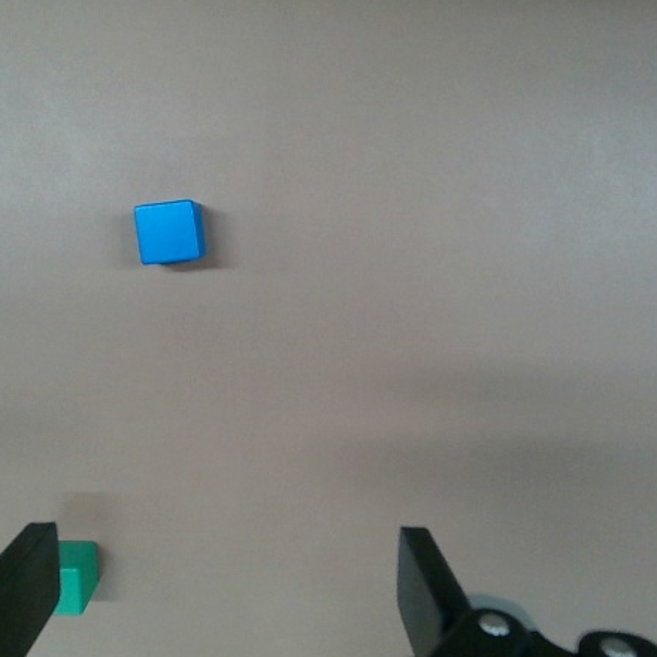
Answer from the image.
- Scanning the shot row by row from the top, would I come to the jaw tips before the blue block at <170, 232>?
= no
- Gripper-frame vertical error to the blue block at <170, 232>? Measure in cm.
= up by 10.4
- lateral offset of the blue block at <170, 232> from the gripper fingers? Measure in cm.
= left by 7.0
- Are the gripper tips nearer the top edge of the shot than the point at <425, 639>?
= yes
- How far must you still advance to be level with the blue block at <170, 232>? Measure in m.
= 0.330
